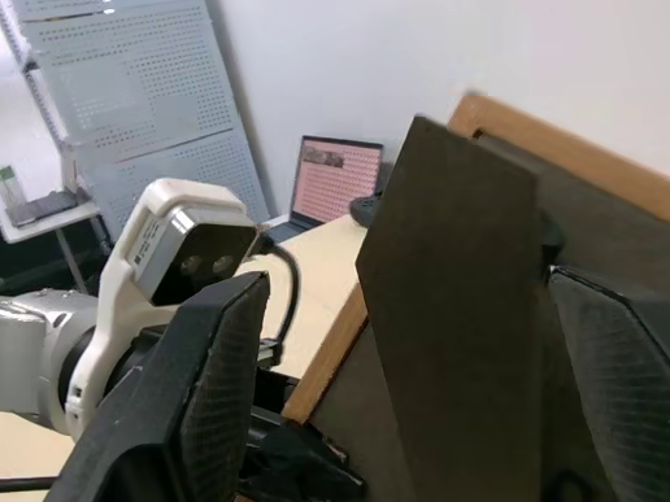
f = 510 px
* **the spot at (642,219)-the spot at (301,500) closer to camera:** spot at (642,219)
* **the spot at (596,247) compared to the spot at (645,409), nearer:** spot at (645,409)
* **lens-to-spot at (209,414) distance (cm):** 7.0
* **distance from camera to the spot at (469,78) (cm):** 66.8
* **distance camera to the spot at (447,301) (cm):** 13.8
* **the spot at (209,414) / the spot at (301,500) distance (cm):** 15.1
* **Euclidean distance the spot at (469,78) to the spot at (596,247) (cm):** 59.3
